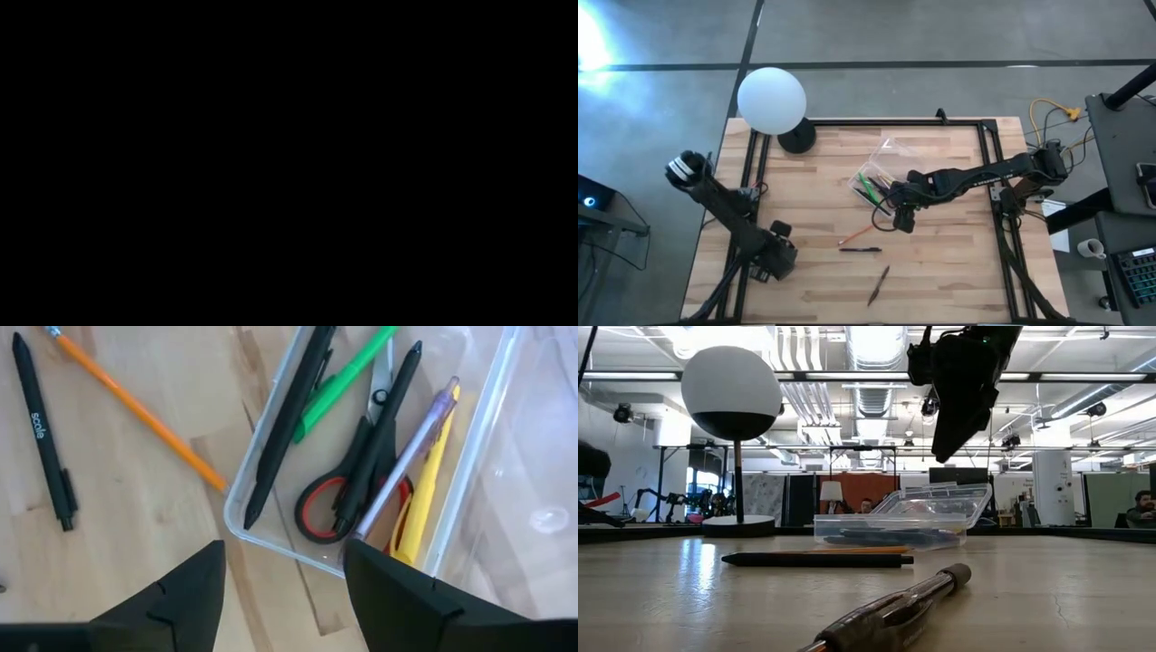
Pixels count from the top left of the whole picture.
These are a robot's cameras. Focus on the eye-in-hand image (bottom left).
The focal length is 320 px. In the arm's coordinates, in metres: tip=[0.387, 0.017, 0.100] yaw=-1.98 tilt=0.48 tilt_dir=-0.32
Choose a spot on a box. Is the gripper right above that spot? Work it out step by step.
Box: at (481, 433)
Spot straight below the gripper: (284, 549)
Offset right in the picture ≈ 0.143 m
Offset up in the picture ≈ 0.084 m
Picture right, in the arm's axes = (cos(yaw), sin(yaw)) = (cos(-1.98), sin(-1.98)) = (-0.398, -0.917)
Picture up, in the arm's axes = (-sin(yaw), cos(yaw)) = (0.917, -0.398)
Move = offset right × picture right + offset up × picture up = 0.143 × (-0.398, -0.917) + 0.084 × (0.917, -0.398) = (0.020, -0.165) m
Goal = tip + move = (0.387, 0.017) + (0.020, -0.165) = (0.407, -0.148) m
Distance to move = √(0.020² + (-0.165)²) = 0.166 m
Lined up (within 0.02 m)? 0.166 ≥ 0.02, so no
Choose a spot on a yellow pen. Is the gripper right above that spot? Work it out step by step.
Yellow pen: at (426, 492)
Spot straight below the gripper: (284, 549)
Offset right in the picture ≈ 0.091 m
Offset up in the picture ≈ 0.037 m
Picture right, in the arm's axes = (cos(yaw), sin(yaw)) = (cos(-1.98), sin(-1.98)) = (-0.398, -0.917)
Picture up, in the arm's axes = (-sin(yaw), cos(yaw)) = (0.917, -0.398)
Move = offset right × picture right + offset up × picture up = 0.091 × (-0.398, -0.917) + 0.037 × (0.917, -0.398) = (-0.002, -0.098) m
Goal = tip + move = (0.387, 0.017) + (-0.002, -0.098) = (0.385, -0.081) m
Distance to move = √((-0.002)² + (-0.098)²) = 0.098 m
Lined up (within 0.02 m)? 0.098 ≥ 0.02, so no
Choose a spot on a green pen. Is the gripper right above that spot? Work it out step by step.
Green pen: at (344, 375)
Spot straight below the gripper: (284, 549)
Offset right in the picture ≈ 0.041 m
Offset up in the picture ≈ 0.119 m
Picture right, in the arm's axes = (cos(yaw), sin(yaw)) = (cos(-1.98), sin(-1.98)) = (-0.398, -0.917)
Picture up, in the arm's axes = (-sin(yaw), cos(yaw)) = (0.917, -0.398)
Move = offset right × picture right + offset up × picture up = 0.041 × (-0.398, -0.917) + 0.119 × (0.917, -0.398) = (0.093, -0.085) m
Goal = tip + move = (0.387, 0.017) + (0.093, -0.085) = (0.480, -0.068) m
Distance to move = √(0.093² + (-0.085)²) = 0.126 m
Lined up (within 0.02 m)? 0.126 ≥ 0.02, so no
